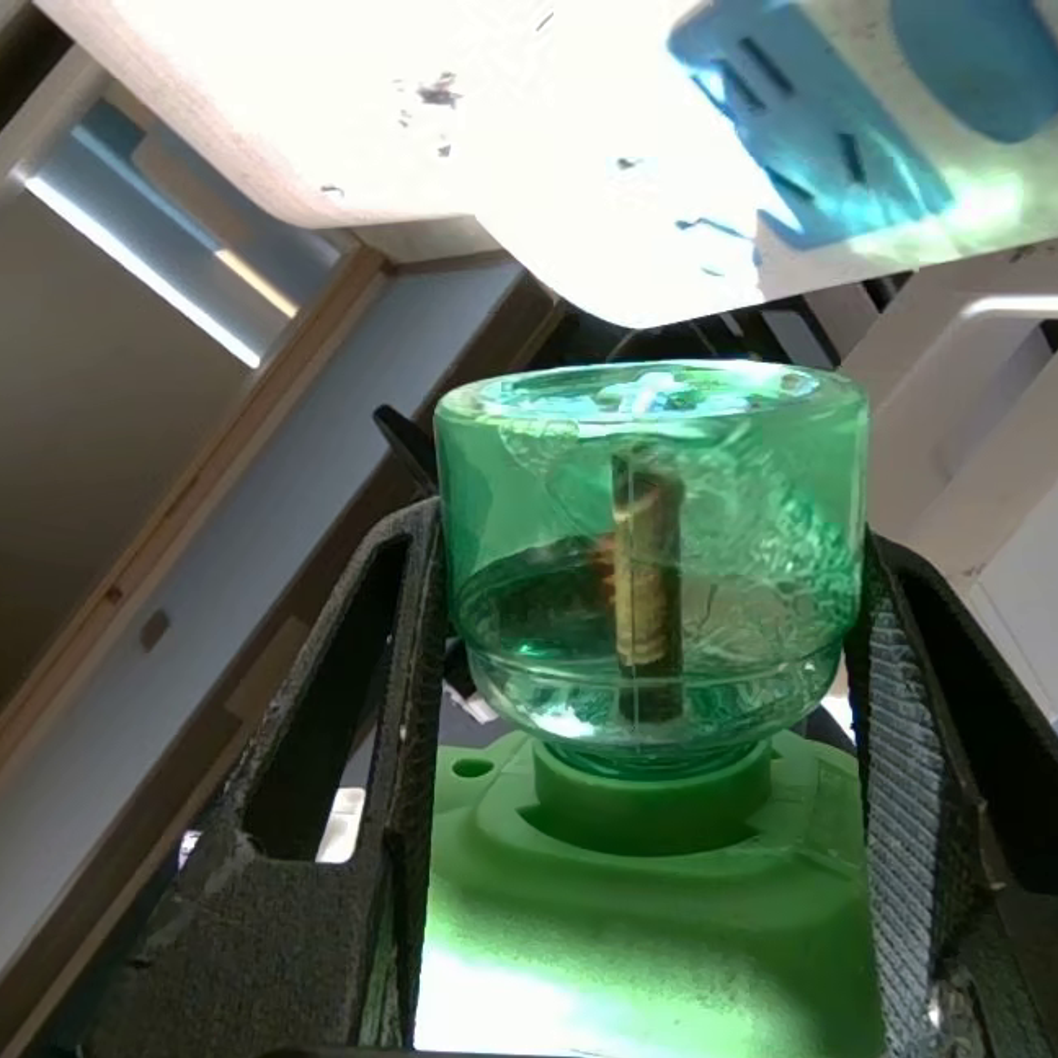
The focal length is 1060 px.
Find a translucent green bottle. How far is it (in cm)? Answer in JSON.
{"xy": [652, 479], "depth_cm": 10.6}
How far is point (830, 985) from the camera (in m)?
0.109
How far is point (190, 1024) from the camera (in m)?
0.070
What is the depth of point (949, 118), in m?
0.106
